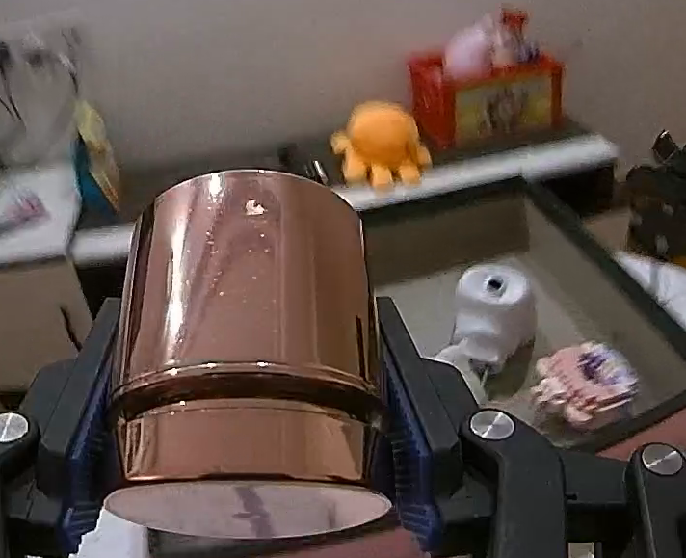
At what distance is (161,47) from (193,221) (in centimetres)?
126.0

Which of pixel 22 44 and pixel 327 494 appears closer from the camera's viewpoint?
pixel 327 494

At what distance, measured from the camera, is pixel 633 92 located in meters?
1.583

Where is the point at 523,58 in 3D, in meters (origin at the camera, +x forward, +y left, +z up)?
(1.302, -0.446, 0.500)

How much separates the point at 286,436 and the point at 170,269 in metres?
0.033

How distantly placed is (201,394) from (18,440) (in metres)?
0.026

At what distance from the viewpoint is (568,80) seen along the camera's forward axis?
1.502 meters

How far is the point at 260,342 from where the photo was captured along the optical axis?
8.2 centimetres

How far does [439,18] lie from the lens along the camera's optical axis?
1.316m

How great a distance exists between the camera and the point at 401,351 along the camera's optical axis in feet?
0.332

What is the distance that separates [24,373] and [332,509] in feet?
4.207

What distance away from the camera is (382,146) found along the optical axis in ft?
3.744

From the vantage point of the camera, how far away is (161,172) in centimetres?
129.5

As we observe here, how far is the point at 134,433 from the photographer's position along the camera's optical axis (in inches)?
3.09

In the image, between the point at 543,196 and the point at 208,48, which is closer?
the point at 543,196

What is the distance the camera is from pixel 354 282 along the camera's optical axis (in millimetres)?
97

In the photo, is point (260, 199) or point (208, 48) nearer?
point (260, 199)

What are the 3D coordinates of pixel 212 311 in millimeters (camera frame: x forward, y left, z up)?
(84, 19, -5)

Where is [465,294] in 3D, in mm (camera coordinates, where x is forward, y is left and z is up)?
(335, -70, -10)

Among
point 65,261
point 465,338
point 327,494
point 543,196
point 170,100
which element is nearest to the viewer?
point 327,494

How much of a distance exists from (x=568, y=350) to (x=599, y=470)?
0.839ft

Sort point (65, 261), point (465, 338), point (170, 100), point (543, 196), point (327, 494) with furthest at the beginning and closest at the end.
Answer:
point (170, 100) → point (65, 261) → point (543, 196) → point (465, 338) → point (327, 494)

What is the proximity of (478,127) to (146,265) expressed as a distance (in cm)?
125.9
